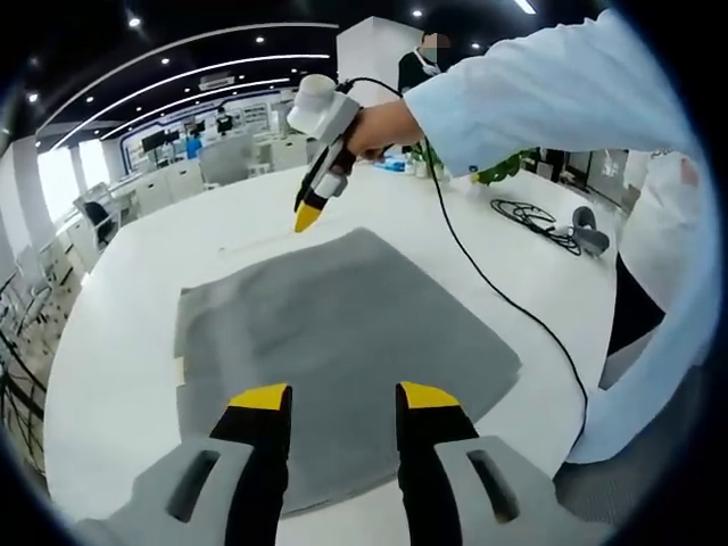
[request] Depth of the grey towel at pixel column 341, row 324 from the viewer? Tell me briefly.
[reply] The depth is 28.4cm.
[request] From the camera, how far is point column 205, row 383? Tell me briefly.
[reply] Somewhere near 21.0cm.
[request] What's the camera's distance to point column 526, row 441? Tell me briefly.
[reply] I'd estimate 15.0cm.
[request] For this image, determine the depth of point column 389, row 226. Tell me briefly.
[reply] I'd estimate 48.4cm.
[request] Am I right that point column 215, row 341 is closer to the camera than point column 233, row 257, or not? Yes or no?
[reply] Yes.
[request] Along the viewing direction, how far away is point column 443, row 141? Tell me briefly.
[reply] Depth: 18.8cm.
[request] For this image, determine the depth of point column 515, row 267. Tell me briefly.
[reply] Maybe 37.2cm.
